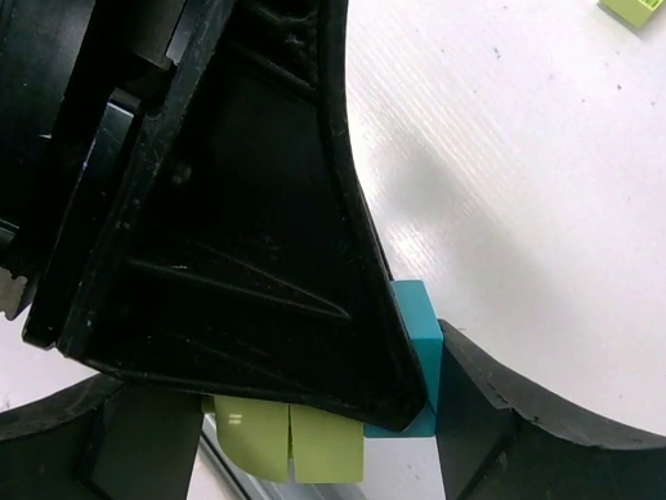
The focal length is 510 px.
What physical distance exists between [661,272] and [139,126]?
0.313m

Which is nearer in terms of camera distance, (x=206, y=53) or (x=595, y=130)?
(x=206, y=53)

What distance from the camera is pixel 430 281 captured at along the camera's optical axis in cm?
31.2

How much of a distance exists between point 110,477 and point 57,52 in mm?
66

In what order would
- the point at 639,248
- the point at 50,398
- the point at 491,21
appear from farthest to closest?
the point at 491,21
the point at 639,248
the point at 50,398

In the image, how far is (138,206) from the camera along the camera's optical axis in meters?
0.080

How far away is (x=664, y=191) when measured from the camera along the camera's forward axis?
30.0cm

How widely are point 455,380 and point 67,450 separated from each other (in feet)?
0.250

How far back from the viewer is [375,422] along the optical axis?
121mm

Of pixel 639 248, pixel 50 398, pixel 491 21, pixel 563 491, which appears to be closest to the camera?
pixel 563 491

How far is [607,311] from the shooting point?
296 mm

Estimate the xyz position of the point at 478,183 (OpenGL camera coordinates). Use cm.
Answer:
(9.1, 4.1, -31.6)

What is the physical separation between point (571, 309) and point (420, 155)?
0.132 meters

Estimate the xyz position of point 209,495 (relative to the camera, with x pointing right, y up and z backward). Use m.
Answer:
(-0.077, -0.153, -0.309)

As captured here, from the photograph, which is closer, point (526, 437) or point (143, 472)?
point (526, 437)

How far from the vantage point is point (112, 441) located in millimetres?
82

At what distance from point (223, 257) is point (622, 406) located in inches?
11.17

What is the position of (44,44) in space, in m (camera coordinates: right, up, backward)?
(-0.041, 0.030, -0.073)

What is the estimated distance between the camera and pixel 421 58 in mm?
331

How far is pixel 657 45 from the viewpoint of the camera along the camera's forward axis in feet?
1.022

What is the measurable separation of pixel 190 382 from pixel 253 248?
30mm

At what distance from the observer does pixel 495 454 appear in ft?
0.271

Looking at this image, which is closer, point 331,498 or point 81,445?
point 81,445
